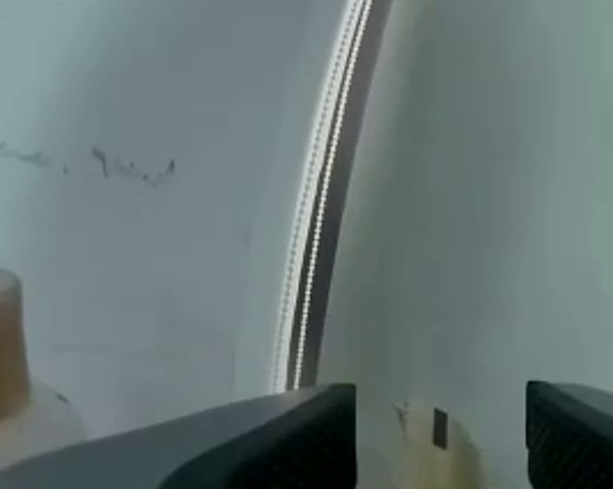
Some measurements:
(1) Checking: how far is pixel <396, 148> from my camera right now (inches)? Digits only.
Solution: 12.9
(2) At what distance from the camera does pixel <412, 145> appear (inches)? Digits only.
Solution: 12.8
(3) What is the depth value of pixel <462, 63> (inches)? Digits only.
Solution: 12.2
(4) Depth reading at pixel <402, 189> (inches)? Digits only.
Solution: 13.0
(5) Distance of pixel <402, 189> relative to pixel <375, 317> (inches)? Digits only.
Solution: 5.2
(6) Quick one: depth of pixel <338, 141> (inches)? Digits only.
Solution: 12.9
